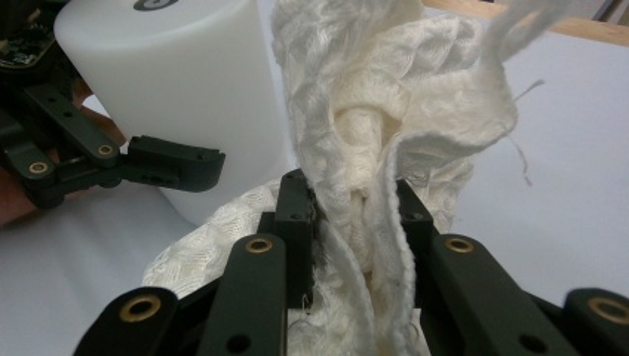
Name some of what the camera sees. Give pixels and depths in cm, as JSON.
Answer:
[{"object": "crumpled white woven cloth", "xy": [393, 111], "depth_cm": 9.2}]

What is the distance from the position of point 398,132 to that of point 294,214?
0.038 m

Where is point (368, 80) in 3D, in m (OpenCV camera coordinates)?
(0.016, -0.028, 0.092)

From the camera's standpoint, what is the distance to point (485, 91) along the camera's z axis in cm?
8.9

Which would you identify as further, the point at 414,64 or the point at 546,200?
the point at 546,200

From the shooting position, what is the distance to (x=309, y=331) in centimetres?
8.2

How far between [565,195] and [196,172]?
20.8cm

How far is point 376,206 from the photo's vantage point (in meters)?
0.083

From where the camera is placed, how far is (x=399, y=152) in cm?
9.0

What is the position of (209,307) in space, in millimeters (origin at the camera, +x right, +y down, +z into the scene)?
(-21, 26, 65)

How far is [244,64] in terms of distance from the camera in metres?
0.143

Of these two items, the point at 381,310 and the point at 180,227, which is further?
the point at 180,227

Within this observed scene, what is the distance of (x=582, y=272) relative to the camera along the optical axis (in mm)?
160

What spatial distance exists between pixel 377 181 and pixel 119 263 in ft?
0.605

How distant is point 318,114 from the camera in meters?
0.084

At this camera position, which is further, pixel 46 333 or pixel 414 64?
pixel 46 333

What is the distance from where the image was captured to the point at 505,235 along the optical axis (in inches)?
7.01

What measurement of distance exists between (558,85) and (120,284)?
348 millimetres
